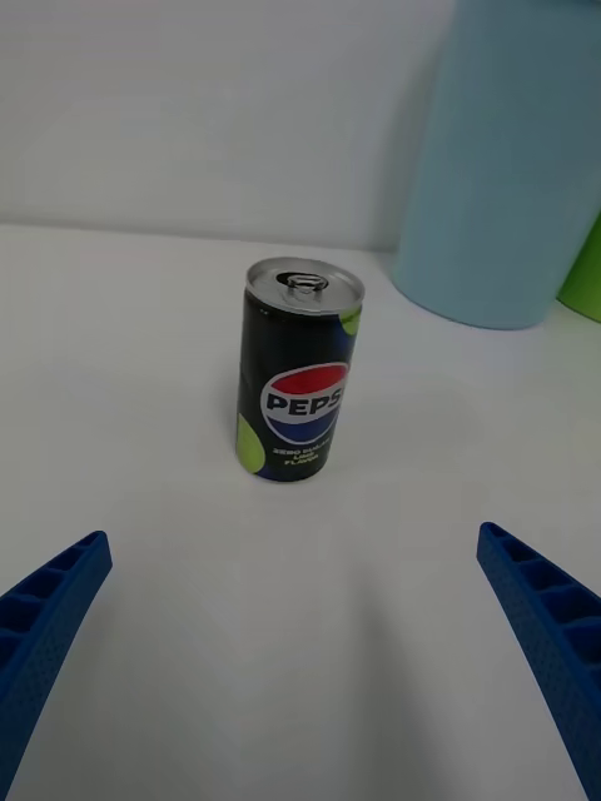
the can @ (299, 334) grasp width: 5 cm
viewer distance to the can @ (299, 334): 20 cm
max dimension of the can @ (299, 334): 11 cm
